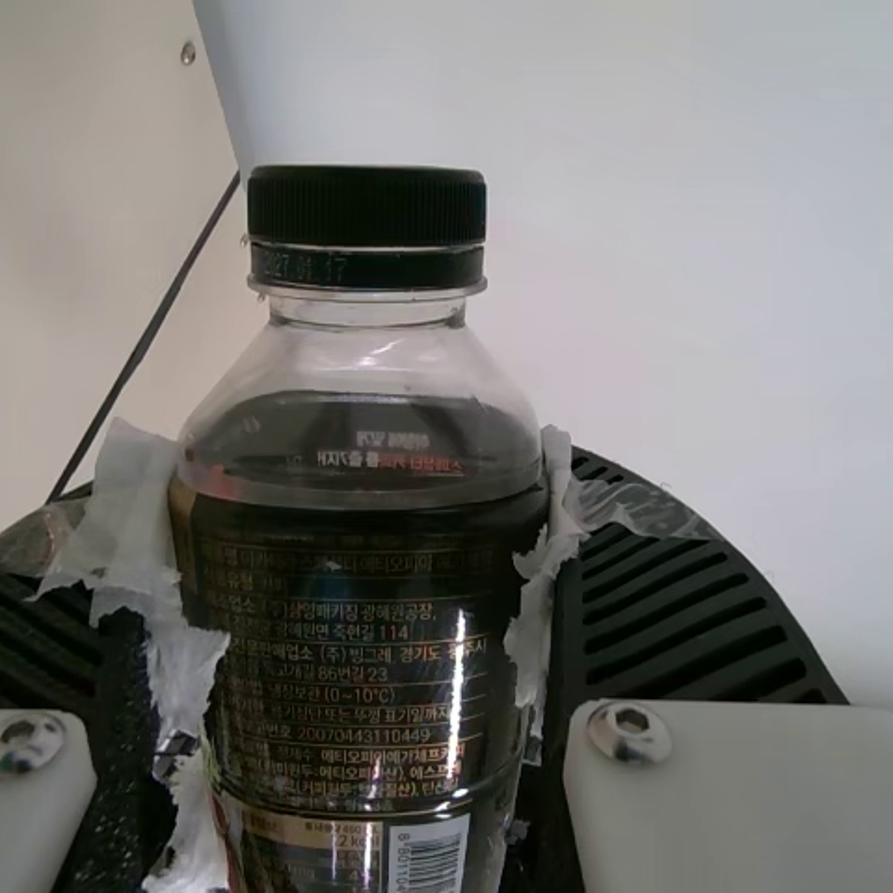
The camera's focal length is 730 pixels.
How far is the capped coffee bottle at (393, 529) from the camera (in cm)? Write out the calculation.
Physical size ≈ 5.1 cm
Edge pixels: (172, 529), (540, 529)
Size in pixels = 540 - 172 = 368 px
Depth = focal length * physical size / size in pixels = 730 * 5.1 / 368 = 10.1 cm
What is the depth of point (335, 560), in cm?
9.3
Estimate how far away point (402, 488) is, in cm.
9.4
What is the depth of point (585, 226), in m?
0.532
